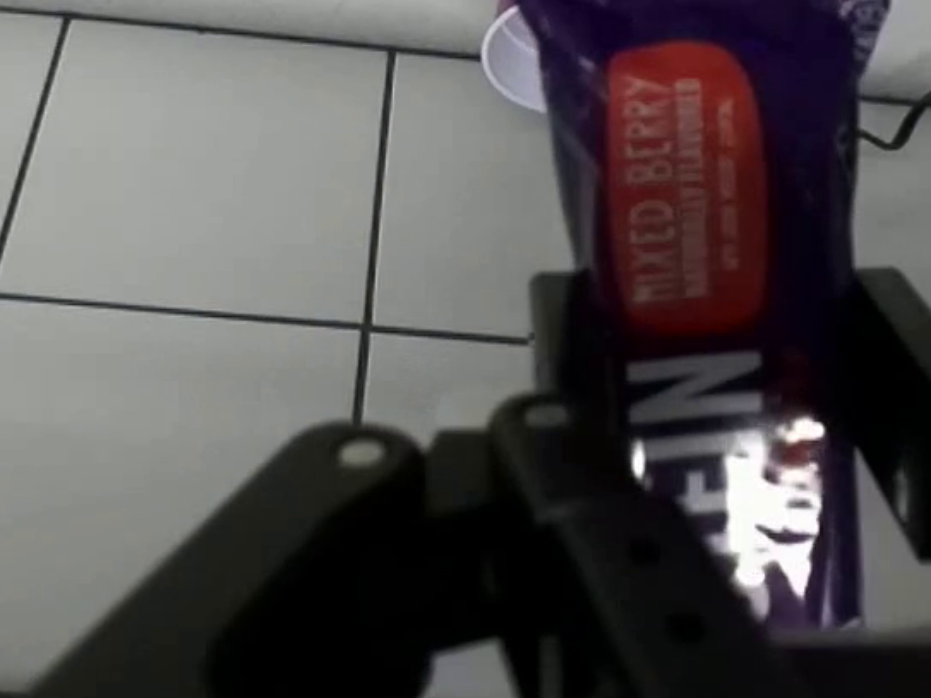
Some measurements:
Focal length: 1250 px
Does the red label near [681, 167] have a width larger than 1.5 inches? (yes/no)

no

